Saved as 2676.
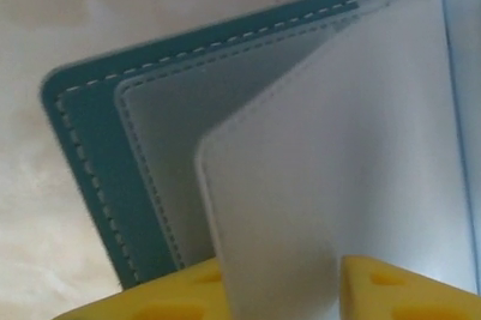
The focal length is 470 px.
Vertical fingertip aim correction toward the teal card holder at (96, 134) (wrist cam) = up
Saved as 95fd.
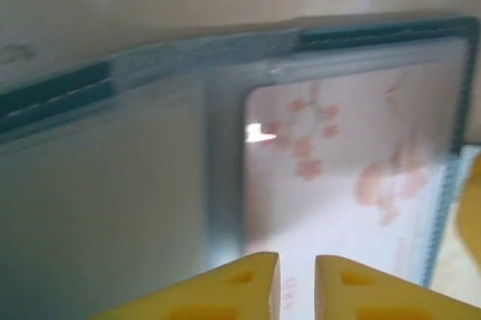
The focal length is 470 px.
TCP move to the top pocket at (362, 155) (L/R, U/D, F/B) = 1.7 cm right / 0.4 cm up / 3.9 cm forward
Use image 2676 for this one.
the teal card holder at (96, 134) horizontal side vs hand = left
